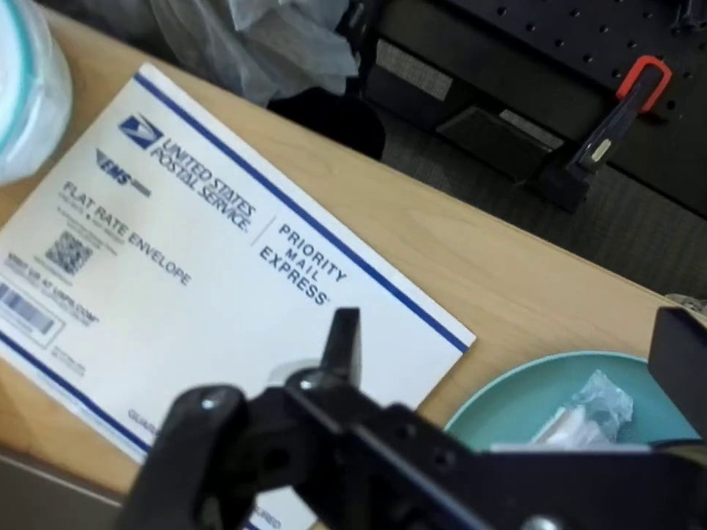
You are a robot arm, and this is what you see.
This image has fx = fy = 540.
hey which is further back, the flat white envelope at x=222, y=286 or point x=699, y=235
point x=699, y=235
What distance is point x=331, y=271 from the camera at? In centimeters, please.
39.9 centimeters
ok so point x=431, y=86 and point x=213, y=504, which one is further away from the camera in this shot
point x=431, y=86
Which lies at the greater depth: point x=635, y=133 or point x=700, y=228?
point x=700, y=228
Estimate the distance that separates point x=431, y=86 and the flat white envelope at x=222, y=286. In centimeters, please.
82.5 centimeters
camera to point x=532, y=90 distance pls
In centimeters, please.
41.8 centimeters
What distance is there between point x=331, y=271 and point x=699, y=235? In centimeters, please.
108.4 centimeters
